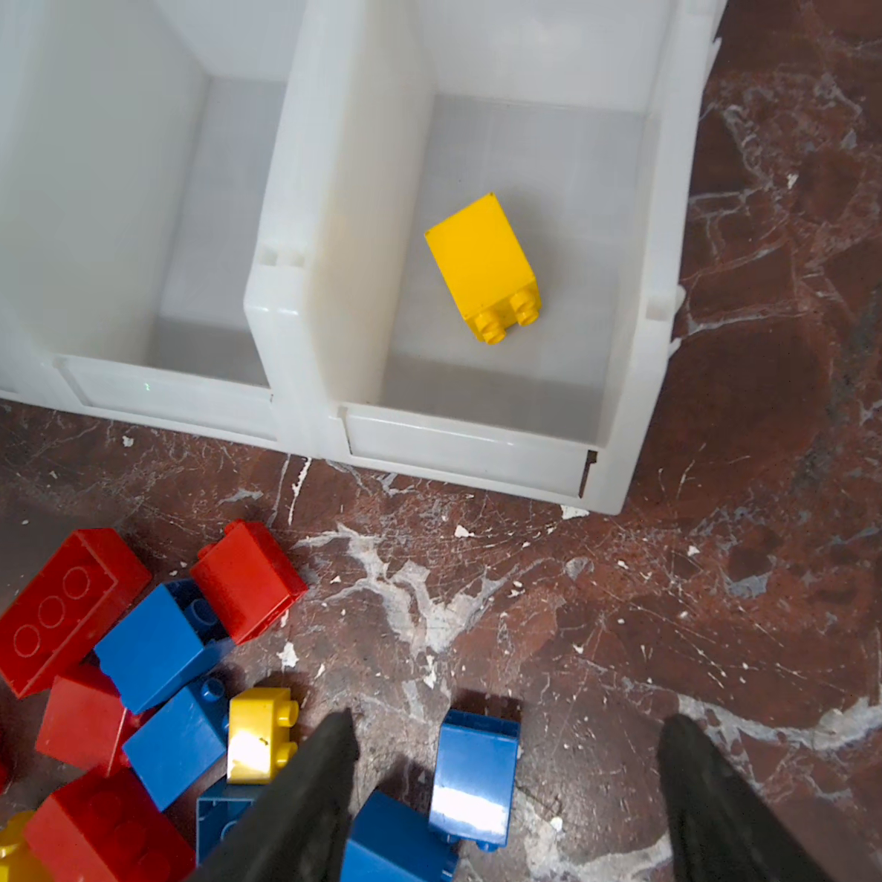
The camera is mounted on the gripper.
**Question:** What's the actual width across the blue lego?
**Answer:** 0.031 m

